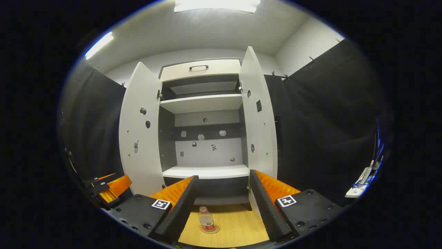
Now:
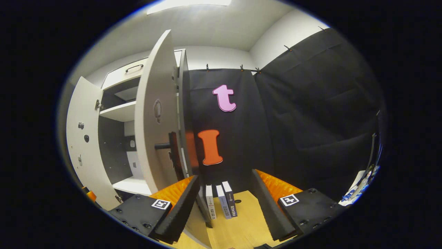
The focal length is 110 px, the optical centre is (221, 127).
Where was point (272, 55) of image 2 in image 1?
[297, 64]
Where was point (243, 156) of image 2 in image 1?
hidden
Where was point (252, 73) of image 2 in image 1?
[282, 79]
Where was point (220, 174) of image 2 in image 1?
hidden
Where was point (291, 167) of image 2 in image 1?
[312, 160]
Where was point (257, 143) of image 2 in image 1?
[286, 139]
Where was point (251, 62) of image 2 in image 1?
[278, 67]
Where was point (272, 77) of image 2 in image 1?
[299, 84]
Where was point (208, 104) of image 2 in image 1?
hidden
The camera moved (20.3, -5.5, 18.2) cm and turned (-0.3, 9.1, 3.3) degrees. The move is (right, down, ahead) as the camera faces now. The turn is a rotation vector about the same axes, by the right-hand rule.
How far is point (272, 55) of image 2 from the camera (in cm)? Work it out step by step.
Match in image 1: (297, 64)
Lens distortion: too large to triangulate
Estimated depth: about 118.9 cm
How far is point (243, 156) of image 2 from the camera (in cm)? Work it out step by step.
Match in image 1: hidden, so can't triangulate
Estimated depth: about 89.5 cm
